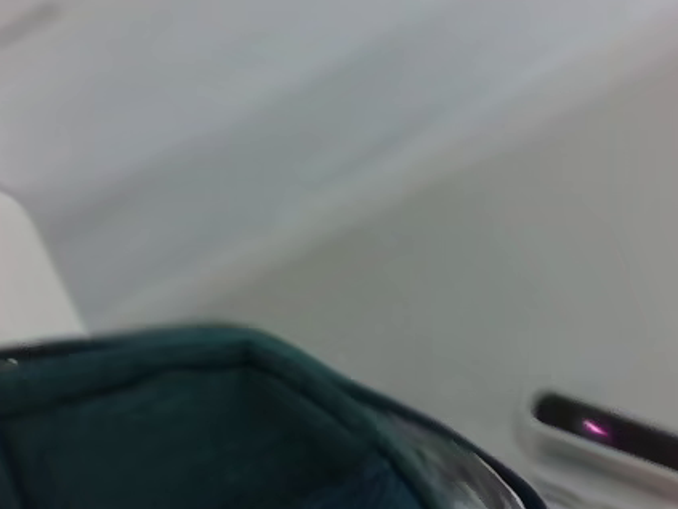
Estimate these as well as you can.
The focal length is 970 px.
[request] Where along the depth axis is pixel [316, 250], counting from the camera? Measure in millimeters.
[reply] Around 1519 millimeters.
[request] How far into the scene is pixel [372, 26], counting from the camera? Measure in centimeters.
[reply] Around 79.5 centimeters.
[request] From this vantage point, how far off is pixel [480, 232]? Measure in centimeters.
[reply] Around 150.2 centimeters.
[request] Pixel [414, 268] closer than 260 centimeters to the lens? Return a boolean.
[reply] True
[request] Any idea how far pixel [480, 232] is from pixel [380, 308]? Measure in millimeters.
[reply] Around 189 millimeters.
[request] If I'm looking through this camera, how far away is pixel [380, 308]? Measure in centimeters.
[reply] Around 151.3 centimeters.
